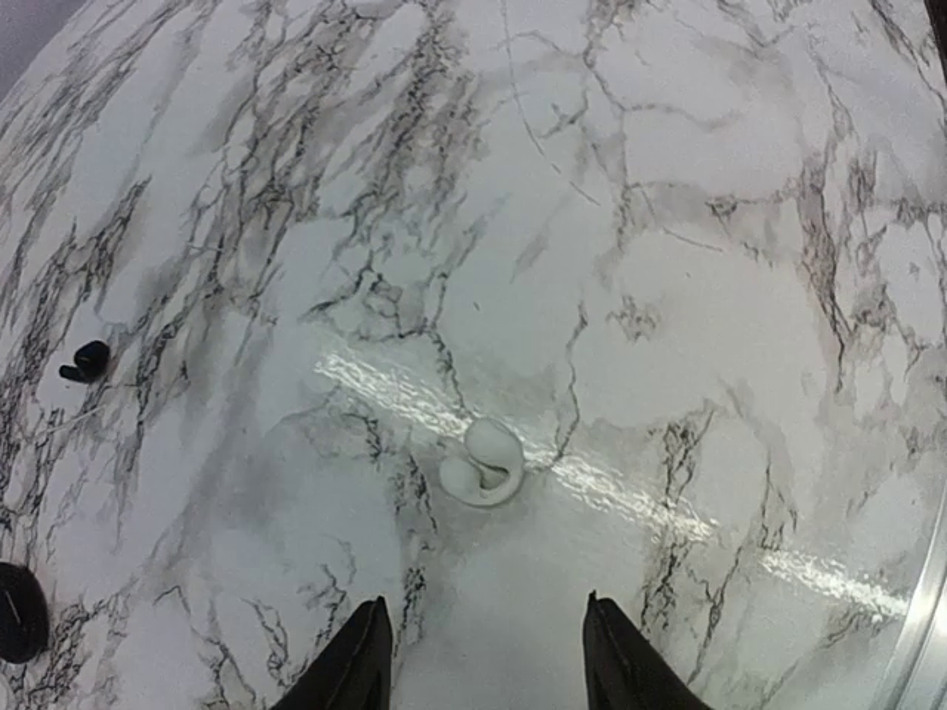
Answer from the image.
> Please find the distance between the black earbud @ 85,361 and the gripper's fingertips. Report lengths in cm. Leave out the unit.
19.5
